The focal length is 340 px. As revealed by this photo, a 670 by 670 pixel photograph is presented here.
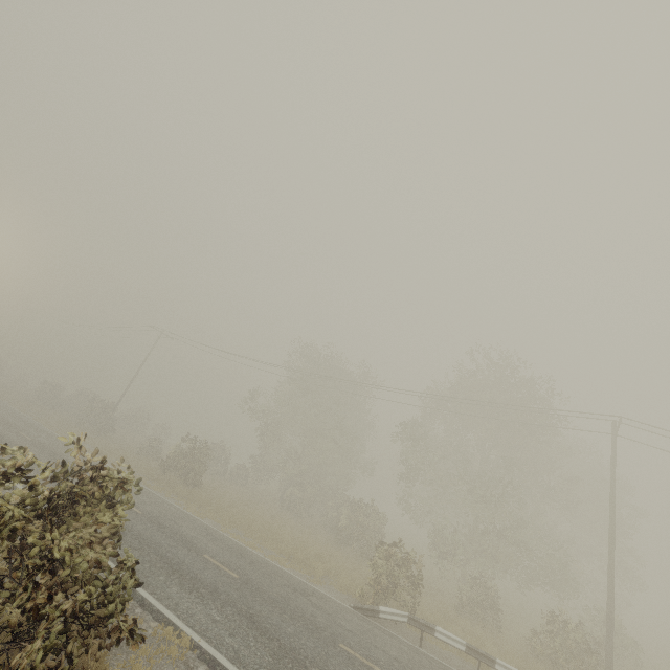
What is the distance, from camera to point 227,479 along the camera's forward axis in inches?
1330

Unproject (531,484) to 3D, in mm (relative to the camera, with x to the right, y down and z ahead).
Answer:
(15363, 11676, 26219)

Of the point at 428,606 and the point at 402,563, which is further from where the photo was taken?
the point at 428,606

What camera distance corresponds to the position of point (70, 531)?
5516 mm

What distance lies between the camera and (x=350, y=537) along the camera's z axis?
22.2 meters

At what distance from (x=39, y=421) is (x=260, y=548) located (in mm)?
25286

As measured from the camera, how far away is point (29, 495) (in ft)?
17.4

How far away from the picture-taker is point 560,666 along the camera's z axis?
14.3 meters

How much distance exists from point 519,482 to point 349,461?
48.4 ft

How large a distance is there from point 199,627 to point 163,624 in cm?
88

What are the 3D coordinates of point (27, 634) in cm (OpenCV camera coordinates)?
(-517, 504, 563)

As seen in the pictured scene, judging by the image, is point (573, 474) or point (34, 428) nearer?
point (34, 428)

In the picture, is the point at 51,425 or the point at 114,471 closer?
the point at 114,471

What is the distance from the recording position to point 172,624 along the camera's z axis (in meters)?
8.12

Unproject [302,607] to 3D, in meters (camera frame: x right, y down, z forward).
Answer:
(-1.11, 9.15, 11.23)

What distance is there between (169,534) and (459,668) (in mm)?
11706

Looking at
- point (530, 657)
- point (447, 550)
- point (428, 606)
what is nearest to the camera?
point (530, 657)

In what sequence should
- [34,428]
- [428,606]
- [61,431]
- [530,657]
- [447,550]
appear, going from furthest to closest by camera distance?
[61,431]
[34,428]
[447,550]
[428,606]
[530,657]

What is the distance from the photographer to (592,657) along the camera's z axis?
13.5m

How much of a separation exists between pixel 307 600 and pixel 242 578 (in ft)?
8.12

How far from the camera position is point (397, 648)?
1095cm

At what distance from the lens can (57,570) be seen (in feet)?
19.7
